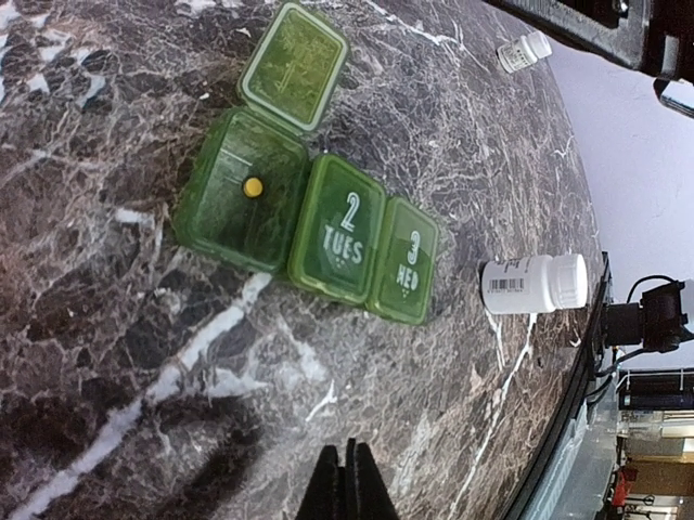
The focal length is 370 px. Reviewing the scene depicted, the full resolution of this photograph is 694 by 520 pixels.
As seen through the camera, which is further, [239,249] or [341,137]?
[341,137]

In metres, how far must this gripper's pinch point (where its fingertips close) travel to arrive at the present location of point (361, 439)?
0.04

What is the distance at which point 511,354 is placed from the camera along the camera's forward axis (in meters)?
0.23

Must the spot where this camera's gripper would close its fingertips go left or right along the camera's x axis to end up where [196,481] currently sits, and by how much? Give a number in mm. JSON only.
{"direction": "left", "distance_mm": 43}

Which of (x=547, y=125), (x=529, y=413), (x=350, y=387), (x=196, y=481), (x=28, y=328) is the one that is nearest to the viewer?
(x=28, y=328)

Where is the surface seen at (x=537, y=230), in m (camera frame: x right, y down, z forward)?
(0.172, -0.027, 0.289)

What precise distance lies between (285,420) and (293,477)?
21 millimetres

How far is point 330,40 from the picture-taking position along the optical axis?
0.11 meters

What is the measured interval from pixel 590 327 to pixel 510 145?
0.30 metres

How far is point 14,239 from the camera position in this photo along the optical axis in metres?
0.07

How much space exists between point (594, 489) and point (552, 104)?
0.66 metres

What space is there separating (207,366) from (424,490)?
128 mm

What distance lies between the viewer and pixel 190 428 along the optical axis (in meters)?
0.09

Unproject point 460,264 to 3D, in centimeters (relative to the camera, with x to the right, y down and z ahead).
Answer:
(6.6, 0.2, 19.2)

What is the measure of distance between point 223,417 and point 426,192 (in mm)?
136

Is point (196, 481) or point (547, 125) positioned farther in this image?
point (547, 125)

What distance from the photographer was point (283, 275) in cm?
9.7

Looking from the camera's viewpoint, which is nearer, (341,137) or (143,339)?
(143,339)

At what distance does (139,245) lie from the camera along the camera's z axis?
89 mm

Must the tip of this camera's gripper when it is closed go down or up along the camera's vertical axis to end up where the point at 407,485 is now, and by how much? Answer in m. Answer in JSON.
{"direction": "down", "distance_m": 0.048}

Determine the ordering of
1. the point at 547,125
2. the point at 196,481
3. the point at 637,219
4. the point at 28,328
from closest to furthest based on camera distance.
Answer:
the point at 28,328 < the point at 196,481 < the point at 547,125 < the point at 637,219

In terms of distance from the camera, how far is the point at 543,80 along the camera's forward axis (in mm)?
423

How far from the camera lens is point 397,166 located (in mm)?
165

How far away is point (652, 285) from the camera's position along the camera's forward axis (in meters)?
0.54

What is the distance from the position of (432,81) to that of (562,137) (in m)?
0.35

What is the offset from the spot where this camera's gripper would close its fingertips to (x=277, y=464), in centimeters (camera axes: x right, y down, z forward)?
(-2.2, 1.2, 1.5)

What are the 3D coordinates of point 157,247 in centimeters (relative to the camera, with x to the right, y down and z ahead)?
(-4.9, -0.4, 9.3)
